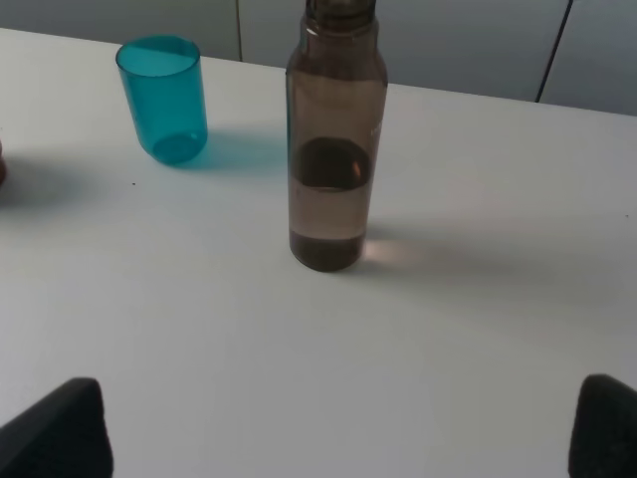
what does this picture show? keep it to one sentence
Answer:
a dark see-through bottle with some liquid in it and a teal cup are standing on a white table, with black gripper fingers at the bottom corners.
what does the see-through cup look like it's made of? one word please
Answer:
plastic
The teal cup at [164, 100]: more than 220 mm from the lens or not? Answer yes or no.
Answer:
yes
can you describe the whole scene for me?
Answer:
a white tabletop holds a brownish see-through bottle partly filled with liquid and a teal see-through cup behind it to the left. a bit of something reddish-brown peeks in at the left edge, and two black gripper fingers show in the bottom corners. grey panels are visible behind the table.
Say whether the upright bottle at [337, 149] sits closer to the lens than pixel [441, 141] does. Answer yes or no.
Answer:
yes
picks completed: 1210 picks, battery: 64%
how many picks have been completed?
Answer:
1210 picks have been completed.
I want to know how far the upright bottle at [337, 149] is from the teal cup at [164, 100].
Answer:
200 mm
